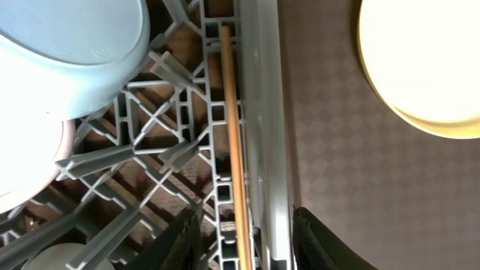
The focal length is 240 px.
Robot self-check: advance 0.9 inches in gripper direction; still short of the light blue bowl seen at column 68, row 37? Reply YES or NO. YES
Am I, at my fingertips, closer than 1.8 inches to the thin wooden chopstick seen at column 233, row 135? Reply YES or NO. NO
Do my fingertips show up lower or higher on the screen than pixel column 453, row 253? Higher
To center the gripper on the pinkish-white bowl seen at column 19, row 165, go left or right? Left
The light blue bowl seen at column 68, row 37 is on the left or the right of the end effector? Left
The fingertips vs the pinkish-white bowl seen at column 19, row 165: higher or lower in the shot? Lower
